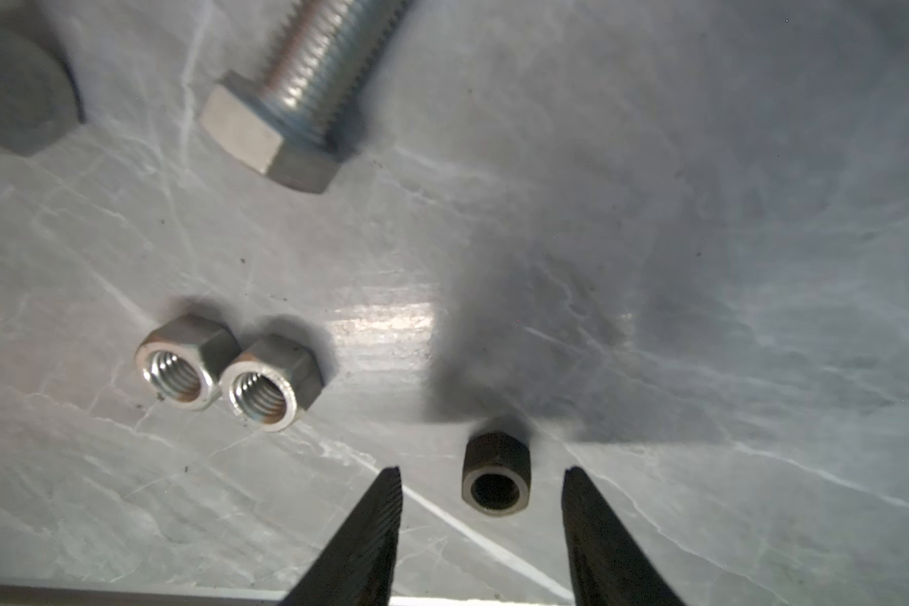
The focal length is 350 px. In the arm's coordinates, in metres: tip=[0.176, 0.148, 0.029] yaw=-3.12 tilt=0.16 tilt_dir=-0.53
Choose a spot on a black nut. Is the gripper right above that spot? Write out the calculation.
Black nut: pixel (498, 457)
Where the gripper would land: (481, 459)
Gap right in the picture ≈ 0.005 m
Gap up in the picture ≈ 0.001 m
Picture right, in the arm's axes = (cos(yaw), sin(yaw)) = (cos(-3.12), sin(-3.12)) = (-1.000, -0.022)
Picture up, in the arm's axes = (-sin(yaw), cos(yaw)) = (0.022, -1.000)
Move = gap right × picture right + gap up × picture up = 0.005 × (-1.000, -0.022) + 0.001 × (0.022, -1.000) = (-0.005, -0.001) m
New position = tip + move = (0.176, 0.148) + (-0.005, -0.001) = (0.171, 0.147) m
Length of the move = √((-0.005)² + (-0.001)²) = 0.005 m
Lined up (within 0.02 m)? 0.005 < 0.02, so yes
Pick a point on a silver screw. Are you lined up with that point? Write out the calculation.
Silver screw: pixel (272, 119)
Where the gripper would land: (481, 459)
Gap right in the picture ≈ -0.037 m
Gap up in the picture ≈ 0.086 m
Picture right, in the arm's axes = (cos(yaw), sin(yaw)) = (cos(-3.12), sin(-3.12)) = (-1.000, -0.022)
Picture up, in the arm's axes = (-sin(yaw), cos(yaw)) = (0.022, -1.000)
Move = gap right × picture right + gap up × picture up = -0.037 × (-1.000, -0.022) + 0.086 × (0.022, -1.000) = (0.039, -0.085) m
New position = tip + move = (0.176, 0.148) + (0.039, -0.085) = (0.215, 0.063) m
Length of the move = √(0.039² + (-0.085)²) = 0.094 m
Lined up (within 0.02 m)? 0.094 ≥ 0.02, so no
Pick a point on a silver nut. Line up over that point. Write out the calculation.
Silver nut: pixel (182, 356)
Where the gripper would land: (481, 459)
Gap right in the picture ≈ -0.084 m
Gap up in the picture ≈ 0.029 m
Picture right, in the arm's axes = (cos(yaw), sin(yaw)) = (cos(-3.12), sin(-3.12)) = (-1.000, -0.022)
Picture up, in the arm's axes = (-sin(yaw), cos(yaw)) = (0.022, -1.000)
Move = gap right × picture right + gap up × picture up = -0.084 × (-1.000, -0.022) + 0.029 × (0.022, -1.000) = (0.085, -0.027) m
New position = tip + move = (0.176, 0.148) + (0.085, -0.027) = (0.261, 0.121) m
Length of the move = √(0.085² + (-0.027)²) = 0.089 m
Lined up before the move (within 0.02 m)? 0.089 ≥ 0.02, so no
